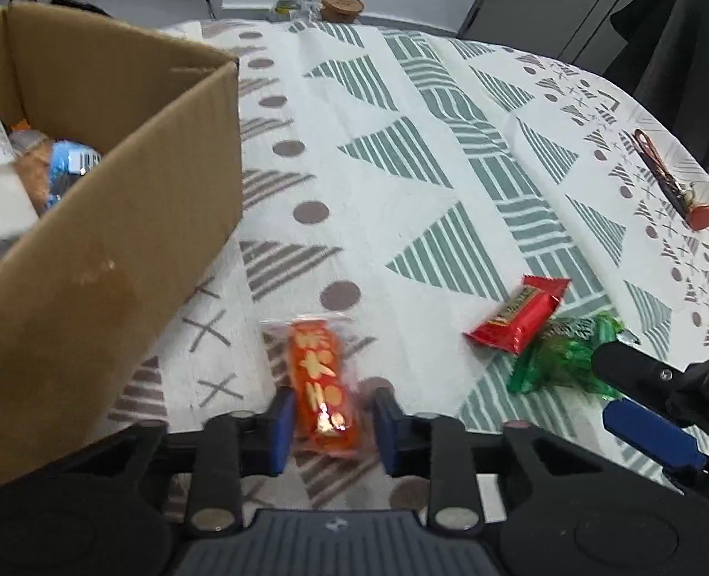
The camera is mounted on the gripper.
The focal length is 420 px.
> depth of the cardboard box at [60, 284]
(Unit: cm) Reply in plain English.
The range from the camera to the cardboard box at [60, 284] is 7.9 centimetres.
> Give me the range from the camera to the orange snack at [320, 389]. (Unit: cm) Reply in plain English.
The distance between the lens and the orange snack at [320, 389] is 14.6 centimetres.
